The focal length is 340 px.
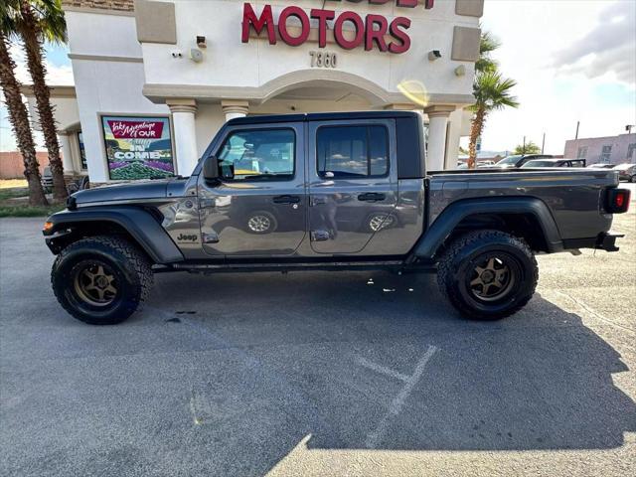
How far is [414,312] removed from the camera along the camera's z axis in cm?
375

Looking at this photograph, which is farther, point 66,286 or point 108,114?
point 108,114

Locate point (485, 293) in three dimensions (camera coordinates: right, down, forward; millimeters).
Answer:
(1767, 582, 3543)

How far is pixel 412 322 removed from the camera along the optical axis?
352 centimetres

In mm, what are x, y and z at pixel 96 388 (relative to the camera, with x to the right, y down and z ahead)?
(-1661, 1124, 2523)

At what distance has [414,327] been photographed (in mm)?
3410

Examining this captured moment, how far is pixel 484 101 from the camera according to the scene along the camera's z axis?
15.9 metres

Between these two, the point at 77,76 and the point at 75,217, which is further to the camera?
the point at 77,76

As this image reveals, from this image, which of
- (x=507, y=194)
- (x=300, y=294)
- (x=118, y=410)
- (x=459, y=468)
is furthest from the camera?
(x=300, y=294)

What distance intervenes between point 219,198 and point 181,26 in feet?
23.5

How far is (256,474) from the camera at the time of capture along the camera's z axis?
1818 millimetres

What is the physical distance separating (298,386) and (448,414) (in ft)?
3.49

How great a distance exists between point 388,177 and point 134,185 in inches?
104

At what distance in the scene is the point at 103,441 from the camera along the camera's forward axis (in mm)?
2031

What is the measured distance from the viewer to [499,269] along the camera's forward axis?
351 cm

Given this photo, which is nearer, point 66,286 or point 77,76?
point 66,286

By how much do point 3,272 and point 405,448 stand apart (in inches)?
247

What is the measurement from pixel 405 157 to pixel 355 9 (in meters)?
7.39

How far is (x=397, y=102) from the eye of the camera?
31.3 feet

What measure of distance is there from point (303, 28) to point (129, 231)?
7.42 meters

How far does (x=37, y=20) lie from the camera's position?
10789 mm

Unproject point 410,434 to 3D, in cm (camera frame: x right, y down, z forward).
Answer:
(58, 122, 210)

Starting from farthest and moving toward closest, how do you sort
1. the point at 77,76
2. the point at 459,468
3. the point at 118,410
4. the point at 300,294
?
1. the point at 77,76
2. the point at 300,294
3. the point at 118,410
4. the point at 459,468
